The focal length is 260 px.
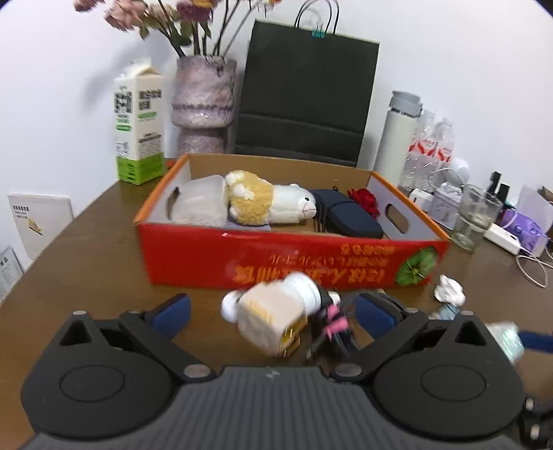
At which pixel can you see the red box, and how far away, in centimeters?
(277, 263), 22.9 centimeters

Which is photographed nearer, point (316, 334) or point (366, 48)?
point (316, 334)

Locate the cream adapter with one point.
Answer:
(273, 318)

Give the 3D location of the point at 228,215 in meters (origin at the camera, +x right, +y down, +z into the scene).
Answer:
(-0.060, -0.022, 0.333)

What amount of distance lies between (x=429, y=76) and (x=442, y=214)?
36.9 cm

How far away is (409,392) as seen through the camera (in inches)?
1.82

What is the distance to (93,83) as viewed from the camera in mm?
485

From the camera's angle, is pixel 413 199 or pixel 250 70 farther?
pixel 413 199

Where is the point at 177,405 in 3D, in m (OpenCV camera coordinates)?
(-0.021, 0.038, 0.045)

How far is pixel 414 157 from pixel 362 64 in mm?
282

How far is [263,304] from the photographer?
0.186m

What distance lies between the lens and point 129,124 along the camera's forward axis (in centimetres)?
36.8

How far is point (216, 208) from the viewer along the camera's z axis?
304mm

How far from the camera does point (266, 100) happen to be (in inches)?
17.72

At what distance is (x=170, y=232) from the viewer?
0.656ft

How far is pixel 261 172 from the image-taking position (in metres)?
0.414

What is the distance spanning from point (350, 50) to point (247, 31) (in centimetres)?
22.7

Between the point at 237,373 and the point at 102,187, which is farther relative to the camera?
the point at 102,187

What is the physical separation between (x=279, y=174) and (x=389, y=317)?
34.9 cm
